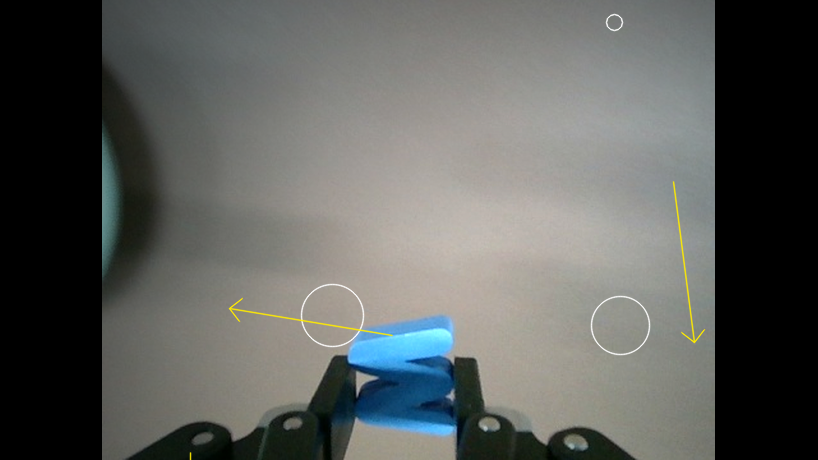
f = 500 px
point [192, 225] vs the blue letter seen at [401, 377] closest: blue letter seen at [401, 377]
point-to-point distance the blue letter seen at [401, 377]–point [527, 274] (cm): 17
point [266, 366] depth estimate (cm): 33
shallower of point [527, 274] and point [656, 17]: point [656, 17]
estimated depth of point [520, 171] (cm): 28
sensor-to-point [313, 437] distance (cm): 11
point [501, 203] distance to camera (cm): 29
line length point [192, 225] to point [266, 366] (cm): 10
